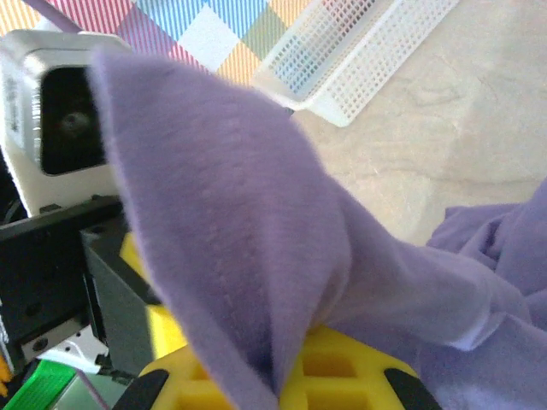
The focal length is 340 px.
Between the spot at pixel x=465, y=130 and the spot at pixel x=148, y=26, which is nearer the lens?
spot at pixel x=465, y=130
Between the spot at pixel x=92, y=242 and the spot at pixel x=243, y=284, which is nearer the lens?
spot at pixel x=243, y=284
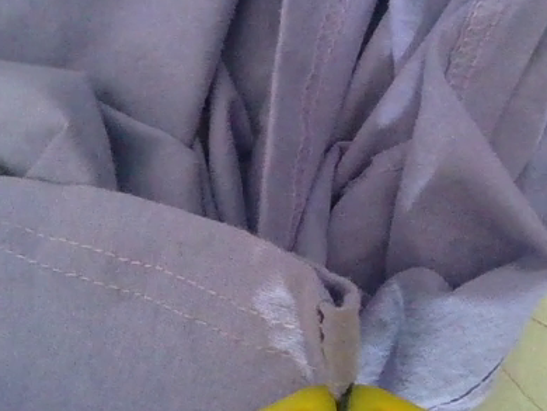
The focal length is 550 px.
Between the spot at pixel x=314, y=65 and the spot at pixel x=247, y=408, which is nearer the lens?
spot at pixel x=247, y=408
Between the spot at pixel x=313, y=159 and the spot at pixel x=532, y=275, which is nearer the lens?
spot at pixel x=532, y=275
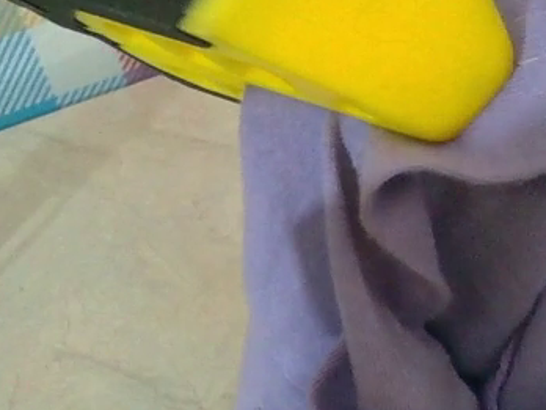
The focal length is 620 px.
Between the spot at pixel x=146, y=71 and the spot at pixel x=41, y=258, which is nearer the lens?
spot at pixel x=41, y=258
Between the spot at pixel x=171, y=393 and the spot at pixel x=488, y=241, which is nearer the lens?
spot at pixel x=488, y=241
